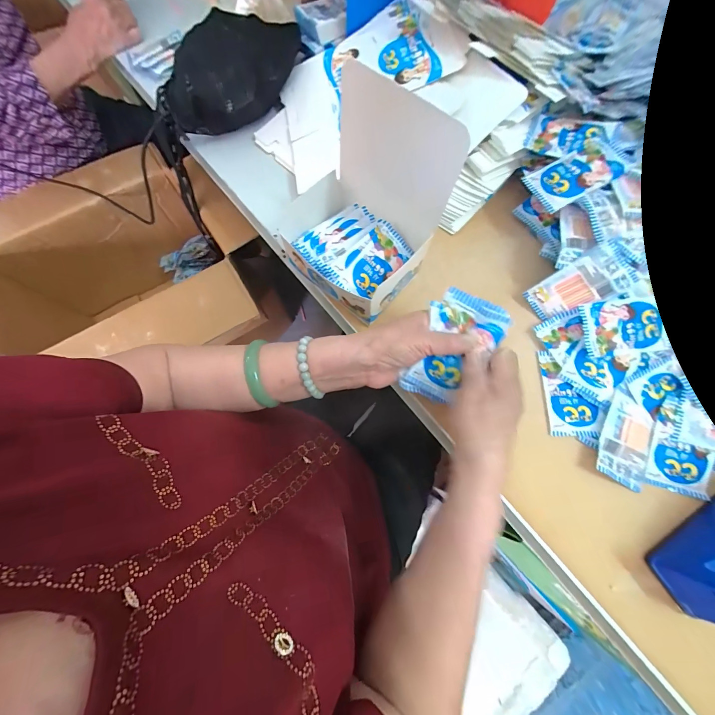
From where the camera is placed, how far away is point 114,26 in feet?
1.827

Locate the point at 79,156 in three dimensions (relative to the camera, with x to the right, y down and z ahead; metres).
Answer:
(-0.582, -0.422, 0.632)

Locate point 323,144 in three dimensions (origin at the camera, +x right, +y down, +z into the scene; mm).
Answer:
(-54, -337, 477)

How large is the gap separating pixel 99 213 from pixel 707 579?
3.371ft

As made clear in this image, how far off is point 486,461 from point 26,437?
0.304 meters

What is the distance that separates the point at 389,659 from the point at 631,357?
40.3 centimetres

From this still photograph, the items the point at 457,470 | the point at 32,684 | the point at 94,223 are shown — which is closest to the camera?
the point at 32,684

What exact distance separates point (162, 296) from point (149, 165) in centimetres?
27.7

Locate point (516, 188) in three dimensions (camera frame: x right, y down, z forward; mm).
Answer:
(238, -253, 452)

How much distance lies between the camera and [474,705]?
0.575 m

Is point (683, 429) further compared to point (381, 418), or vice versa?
point (381, 418)

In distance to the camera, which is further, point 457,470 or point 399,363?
point 399,363

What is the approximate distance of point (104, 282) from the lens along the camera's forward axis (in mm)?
737

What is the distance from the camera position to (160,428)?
0.230m

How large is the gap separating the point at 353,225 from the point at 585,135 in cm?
31.7

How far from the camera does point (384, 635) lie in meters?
0.263

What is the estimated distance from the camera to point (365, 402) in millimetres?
603

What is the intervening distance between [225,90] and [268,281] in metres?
0.808

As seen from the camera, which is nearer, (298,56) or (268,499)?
(268,499)

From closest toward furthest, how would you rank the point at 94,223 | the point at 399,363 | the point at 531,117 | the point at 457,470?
the point at 457,470, the point at 399,363, the point at 531,117, the point at 94,223

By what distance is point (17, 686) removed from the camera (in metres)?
0.115

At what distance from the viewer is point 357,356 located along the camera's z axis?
293 mm

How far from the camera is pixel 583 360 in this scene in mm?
363
